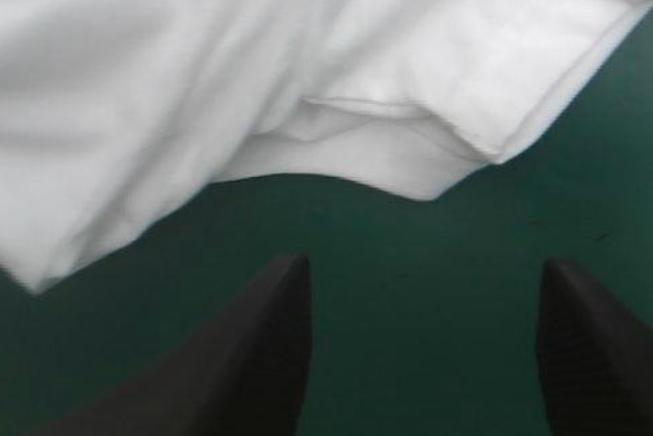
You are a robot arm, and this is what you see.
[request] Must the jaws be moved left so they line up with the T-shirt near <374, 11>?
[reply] Yep
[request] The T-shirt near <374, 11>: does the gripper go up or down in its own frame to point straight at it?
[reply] up
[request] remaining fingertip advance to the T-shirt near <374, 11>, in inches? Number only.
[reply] 3.3
